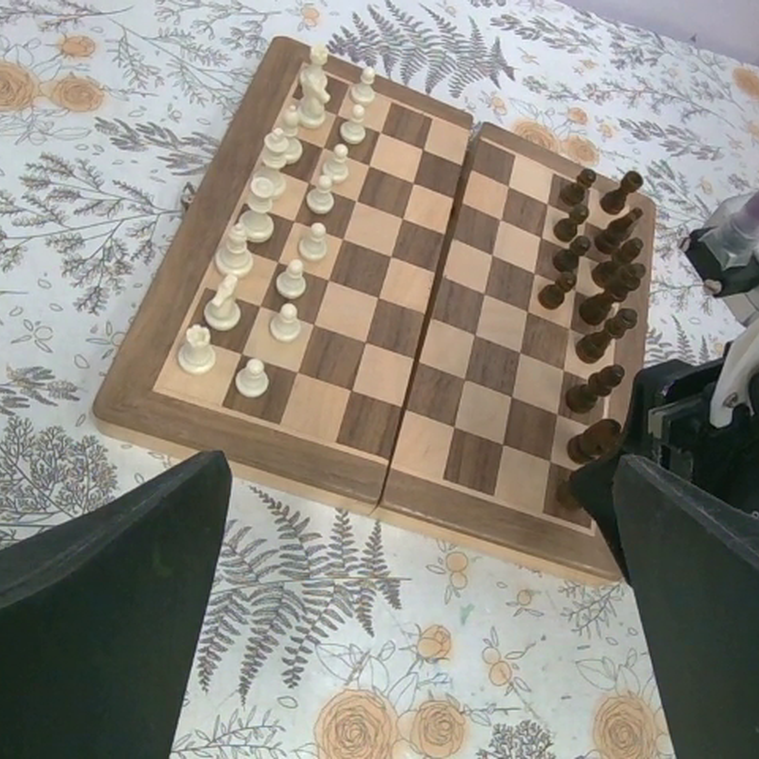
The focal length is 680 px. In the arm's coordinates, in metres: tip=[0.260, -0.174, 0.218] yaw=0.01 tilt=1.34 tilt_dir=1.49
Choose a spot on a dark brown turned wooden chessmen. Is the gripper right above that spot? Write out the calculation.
Dark brown turned wooden chessmen: pixel (582, 396)
Going straight down, the gripper lands at: (287, 606)
Error right in the image: about 0.153 m
Error up in the image: about 0.118 m
Image right, in the arm's axes = (cos(yaw), sin(yaw)) = (cos(0.01), sin(0.01)) = (1.000, 0.010)
Image up, in the arm's axes = (-sin(yaw), cos(yaw)) = (-0.010, 1.000)
Move = error right * image right + error up * image up = 0.153 * (1.000, 0.010) + 0.118 * (-0.010, 1.000) = (0.152, 0.120) m
New position = tip + move = (0.260, -0.174) + (0.152, 0.120) = (0.412, -0.054) m
Length of the move = sqrt(0.152^2 + 0.120^2) = 0.194 m
Lined up (within 0.02 m)? 0.194 >= 0.02, so no
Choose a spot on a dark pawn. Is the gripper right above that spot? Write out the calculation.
Dark pawn: pixel (573, 193)
Going straight down, the gripper lands at: (287, 606)
Error right in the image: about 0.164 m
Error up in the image: about 0.274 m
Image right, in the arm's axes = (cos(yaw), sin(yaw)) = (cos(0.01), sin(0.01)) = (1.000, 0.010)
Image up, in the arm's axes = (-sin(yaw), cos(yaw)) = (-0.010, 1.000)
Move = error right * image right + error up * image up = 0.164 * (1.000, 0.010) + 0.274 * (-0.010, 1.000) = (0.161, 0.276) m
New position = tip + move = (0.260, -0.174) + (0.161, 0.276) = (0.421, 0.102) m
Length of the move = sqrt(0.161^2 + 0.276^2) = 0.320 m
Lined up (within 0.02 m)? 0.320 >= 0.02, so no
